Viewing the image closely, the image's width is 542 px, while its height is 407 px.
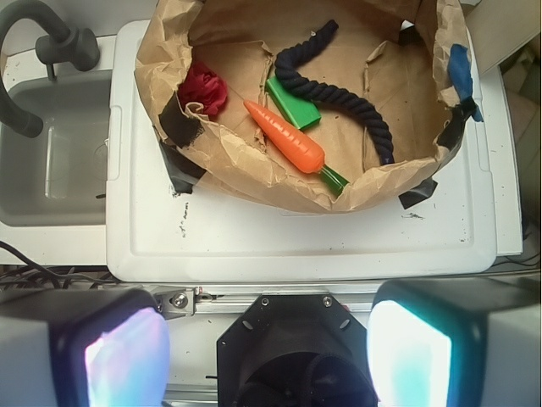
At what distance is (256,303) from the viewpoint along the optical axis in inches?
10.56

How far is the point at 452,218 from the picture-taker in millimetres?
270

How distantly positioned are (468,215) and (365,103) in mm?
155

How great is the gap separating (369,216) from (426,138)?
0.307 ft

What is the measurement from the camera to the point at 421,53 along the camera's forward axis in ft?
0.89

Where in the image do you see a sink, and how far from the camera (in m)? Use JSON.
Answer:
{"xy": [51, 162], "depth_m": 0.322}

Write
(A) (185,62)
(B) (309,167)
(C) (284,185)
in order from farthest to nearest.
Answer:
(B) (309,167) > (A) (185,62) > (C) (284,185)

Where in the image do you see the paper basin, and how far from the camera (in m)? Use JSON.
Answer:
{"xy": [255, 174], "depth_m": 0.164}

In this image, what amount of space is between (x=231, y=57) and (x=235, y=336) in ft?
0.92

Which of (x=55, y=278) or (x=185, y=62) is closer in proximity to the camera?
(x=185, y=62)

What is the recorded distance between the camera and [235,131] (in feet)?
0.93

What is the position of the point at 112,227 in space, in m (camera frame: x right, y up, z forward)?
(-0.152, -0.021, 0.288)

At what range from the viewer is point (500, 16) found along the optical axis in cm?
23.1

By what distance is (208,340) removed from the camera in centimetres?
29.0

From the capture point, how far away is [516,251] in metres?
0.26

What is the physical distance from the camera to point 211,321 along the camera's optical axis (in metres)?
0.29

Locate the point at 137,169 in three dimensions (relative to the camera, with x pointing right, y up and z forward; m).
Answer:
(-0.127, 0.040, 0.292)

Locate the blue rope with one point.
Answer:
(339, 97)

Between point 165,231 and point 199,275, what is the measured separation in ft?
0.19

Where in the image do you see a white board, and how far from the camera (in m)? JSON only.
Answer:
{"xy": [296, 238], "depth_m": 0.276}

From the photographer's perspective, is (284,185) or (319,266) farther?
(319,266)
